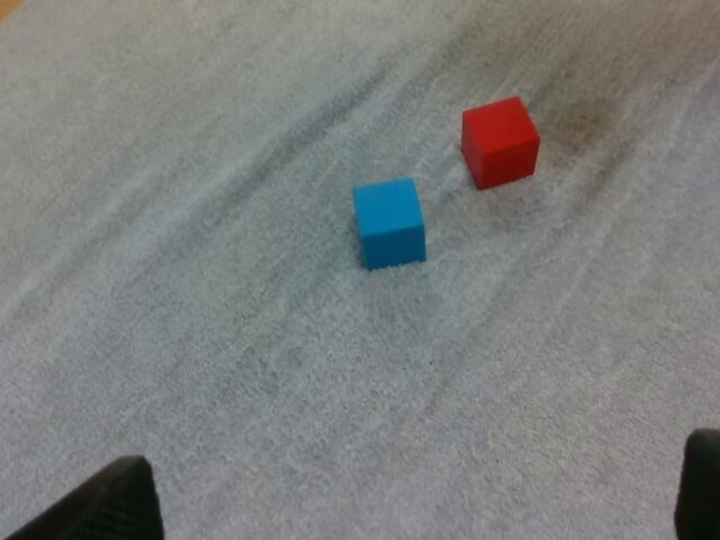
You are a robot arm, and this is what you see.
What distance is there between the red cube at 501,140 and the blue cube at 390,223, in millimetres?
About 85 millimetres.
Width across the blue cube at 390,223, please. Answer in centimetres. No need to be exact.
About 4 centimetres.
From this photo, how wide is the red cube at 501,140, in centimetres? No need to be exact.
About 5 centimetres.
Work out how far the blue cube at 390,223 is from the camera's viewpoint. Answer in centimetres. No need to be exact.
About 39 centimetres.
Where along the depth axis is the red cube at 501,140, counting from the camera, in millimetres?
About 406 millimetres.
